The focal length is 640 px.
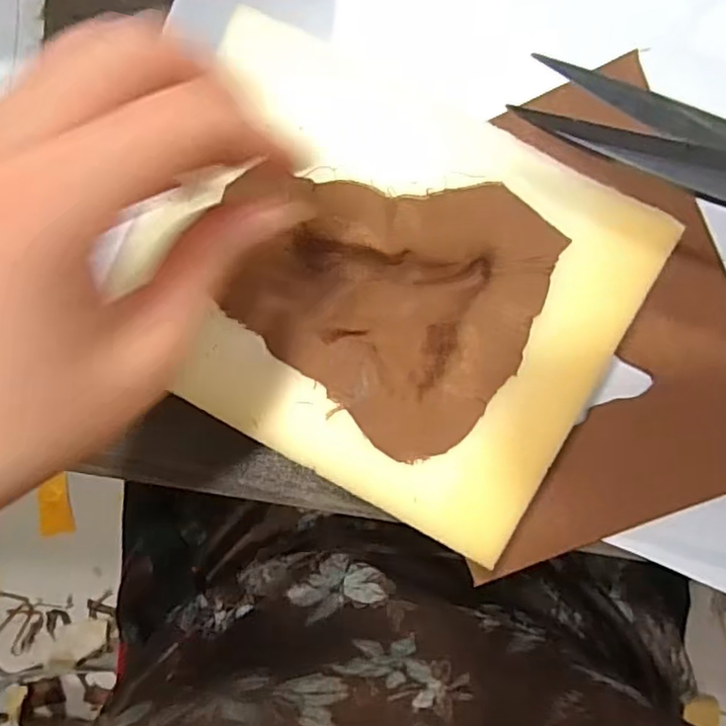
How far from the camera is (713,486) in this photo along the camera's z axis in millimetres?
280

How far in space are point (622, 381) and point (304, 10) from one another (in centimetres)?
21.7

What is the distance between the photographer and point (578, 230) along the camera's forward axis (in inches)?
9.39

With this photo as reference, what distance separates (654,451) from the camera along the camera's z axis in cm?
28.4

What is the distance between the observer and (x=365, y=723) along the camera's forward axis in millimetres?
206

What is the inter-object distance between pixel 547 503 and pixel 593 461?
27 mm

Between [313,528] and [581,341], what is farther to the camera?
[313,528]

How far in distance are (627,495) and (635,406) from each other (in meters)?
0.039

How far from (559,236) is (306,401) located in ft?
0.376

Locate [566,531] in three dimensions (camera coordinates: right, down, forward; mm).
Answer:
(90, 75, 285)

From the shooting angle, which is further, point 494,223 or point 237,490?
point 237,490

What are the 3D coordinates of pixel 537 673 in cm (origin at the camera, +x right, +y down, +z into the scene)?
(6.4, 11.4, 23.3)

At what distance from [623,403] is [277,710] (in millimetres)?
189

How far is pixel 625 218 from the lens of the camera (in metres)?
0.236

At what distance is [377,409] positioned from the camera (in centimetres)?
24.9

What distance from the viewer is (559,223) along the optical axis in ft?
0.788

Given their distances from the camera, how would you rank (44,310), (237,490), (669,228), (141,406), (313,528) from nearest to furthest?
(44,310)
(141,406)
(669,228)
(237,490)
(313,528)

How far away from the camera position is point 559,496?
11.31 inches

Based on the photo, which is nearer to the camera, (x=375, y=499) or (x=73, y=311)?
(x=73, y=311)

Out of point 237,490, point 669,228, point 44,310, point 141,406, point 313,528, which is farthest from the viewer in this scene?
point 313,528

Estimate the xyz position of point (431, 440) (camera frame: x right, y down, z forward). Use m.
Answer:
(0.026, 0.030, 0.249)

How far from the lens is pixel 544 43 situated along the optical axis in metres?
0.282

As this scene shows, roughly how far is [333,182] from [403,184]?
0.089ft
